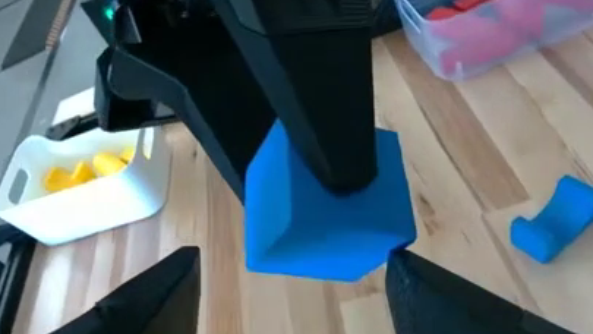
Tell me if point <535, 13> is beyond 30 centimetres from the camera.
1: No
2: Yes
2: Yes
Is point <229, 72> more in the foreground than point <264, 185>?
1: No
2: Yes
1: No
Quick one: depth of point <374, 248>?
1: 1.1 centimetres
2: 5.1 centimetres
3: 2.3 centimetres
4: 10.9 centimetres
4: 10.9 centimetres
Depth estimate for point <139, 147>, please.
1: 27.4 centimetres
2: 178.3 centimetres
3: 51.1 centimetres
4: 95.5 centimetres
3: 51.1 centimetres
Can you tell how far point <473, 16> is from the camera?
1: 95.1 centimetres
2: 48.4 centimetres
2: 48.4 centimetres
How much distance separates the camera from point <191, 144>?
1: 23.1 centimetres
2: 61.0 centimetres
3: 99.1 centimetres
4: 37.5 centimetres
2: 61.0 centimetres
